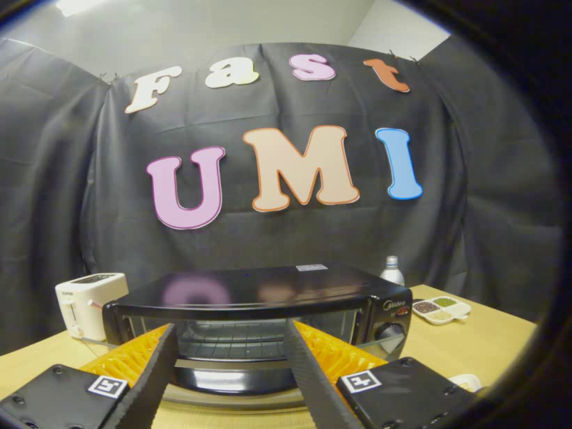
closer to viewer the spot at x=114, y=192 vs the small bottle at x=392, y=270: the small bottle at x=392, y=270
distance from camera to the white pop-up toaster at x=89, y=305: 27.7 cm
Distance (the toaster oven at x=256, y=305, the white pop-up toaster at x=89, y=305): 35.7 cm
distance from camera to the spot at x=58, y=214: 53.6 cm
